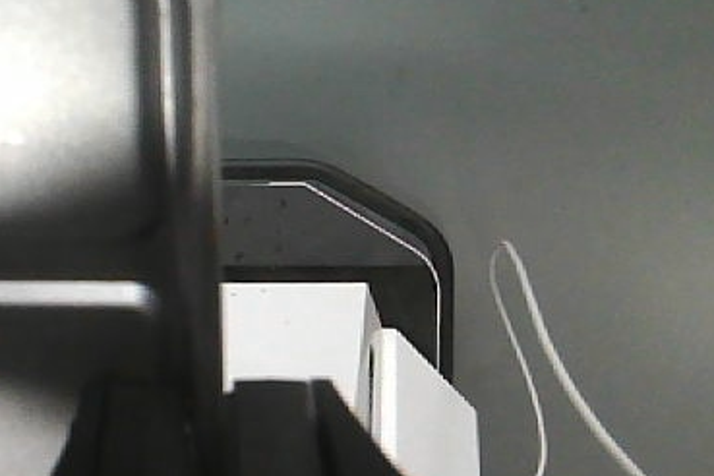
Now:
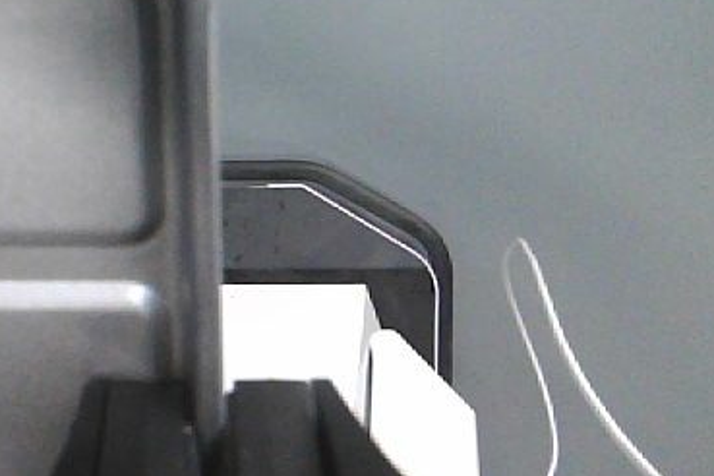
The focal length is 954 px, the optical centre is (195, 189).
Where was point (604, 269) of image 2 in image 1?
[605, 267]
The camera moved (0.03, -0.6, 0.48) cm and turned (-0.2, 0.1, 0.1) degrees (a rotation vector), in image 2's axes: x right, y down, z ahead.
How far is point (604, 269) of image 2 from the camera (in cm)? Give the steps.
Match in image 1: (605, 267)
Lens distortion: small
Corrected for the turn = (605, 267) rotated by (0.2, -0.1, -0.1) degrees = (603, 263)
Shift in y = 263 - 269 = -6 px, too small to triangulate
Estimated depth ~ 92.5 cm
